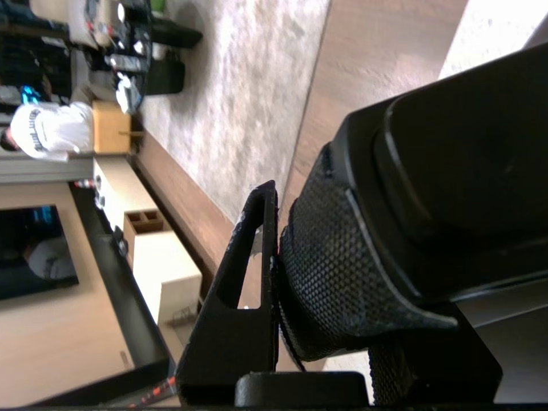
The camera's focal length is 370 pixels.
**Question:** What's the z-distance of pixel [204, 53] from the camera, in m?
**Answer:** 2.542

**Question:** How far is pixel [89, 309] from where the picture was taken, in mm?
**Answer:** 2797

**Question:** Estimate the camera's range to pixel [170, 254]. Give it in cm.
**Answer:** 285.6

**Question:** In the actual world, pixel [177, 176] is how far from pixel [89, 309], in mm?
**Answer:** 1237

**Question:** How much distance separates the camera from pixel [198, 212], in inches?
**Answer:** 113.2

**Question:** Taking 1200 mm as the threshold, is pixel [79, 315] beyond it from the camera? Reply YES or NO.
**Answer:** YES

